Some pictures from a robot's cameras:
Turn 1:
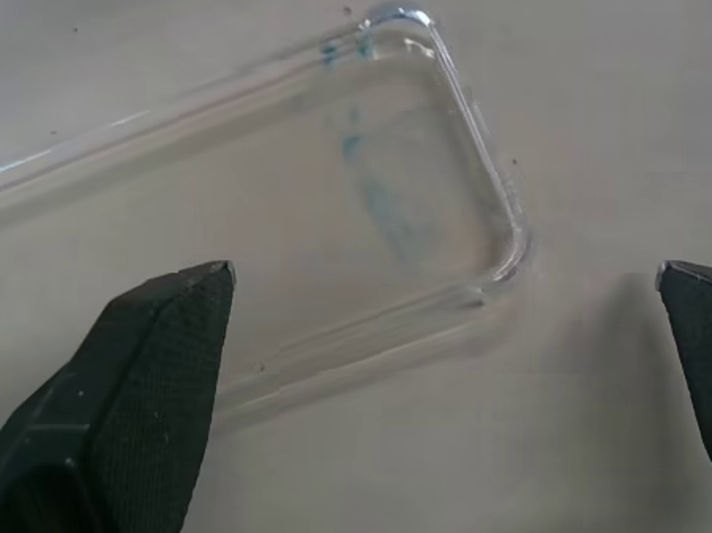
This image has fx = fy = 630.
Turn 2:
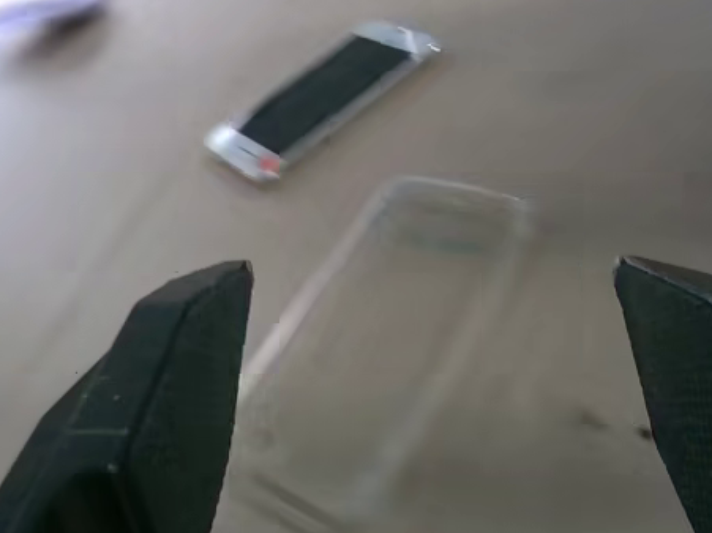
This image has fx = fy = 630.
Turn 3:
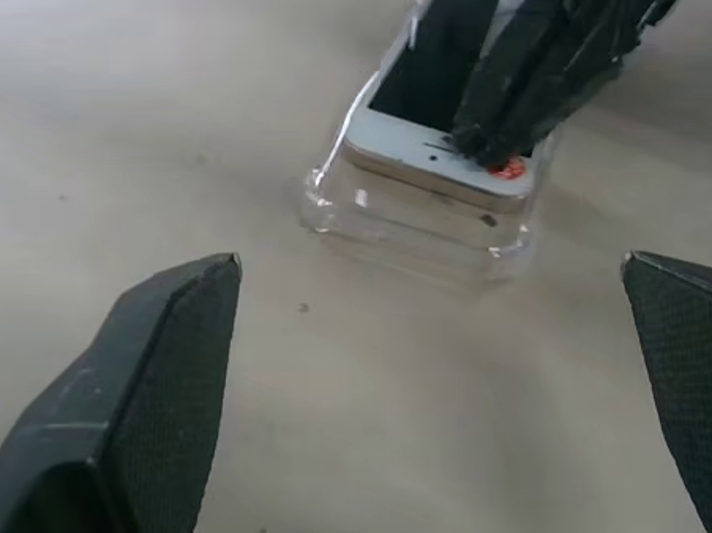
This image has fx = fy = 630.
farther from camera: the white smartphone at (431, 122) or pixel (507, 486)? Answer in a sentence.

I'd go with the white smartphone at (431, 122).

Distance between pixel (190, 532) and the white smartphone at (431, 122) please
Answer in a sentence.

They're about 13.2 cm apart.

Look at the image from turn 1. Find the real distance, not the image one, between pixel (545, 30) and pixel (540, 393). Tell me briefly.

Straight line: 6.8 cm.

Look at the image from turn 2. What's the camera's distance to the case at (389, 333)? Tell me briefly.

About 19.7 cm from the camera.

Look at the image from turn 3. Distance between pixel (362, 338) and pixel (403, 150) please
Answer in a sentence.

I get 6.0 cm.

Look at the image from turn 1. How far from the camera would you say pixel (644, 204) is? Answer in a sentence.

It's 10.6 cm away.

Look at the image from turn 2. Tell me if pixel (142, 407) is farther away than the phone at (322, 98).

no

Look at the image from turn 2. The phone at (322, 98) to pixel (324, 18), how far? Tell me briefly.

Estimated: 7.9 cm.

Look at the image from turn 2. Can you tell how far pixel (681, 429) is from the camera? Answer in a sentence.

It's roughly 8.1 cm from the lens.

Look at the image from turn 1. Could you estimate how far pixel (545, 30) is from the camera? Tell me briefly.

Somewhere near 11.6 cm.

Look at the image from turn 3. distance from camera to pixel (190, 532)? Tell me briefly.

Around 7.6 cm.

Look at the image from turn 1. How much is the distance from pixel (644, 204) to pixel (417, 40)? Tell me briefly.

Close to 5.2 cm.

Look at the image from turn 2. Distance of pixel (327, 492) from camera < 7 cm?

no

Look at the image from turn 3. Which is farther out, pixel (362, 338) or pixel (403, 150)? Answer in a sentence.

The more distant is pixel (403, 150).

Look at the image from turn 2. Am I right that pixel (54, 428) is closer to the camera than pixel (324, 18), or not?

yes

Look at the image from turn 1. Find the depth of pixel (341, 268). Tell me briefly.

Depth: 11.2 cm.

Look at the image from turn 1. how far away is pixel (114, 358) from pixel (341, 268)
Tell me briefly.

About 5.1 cm apart.

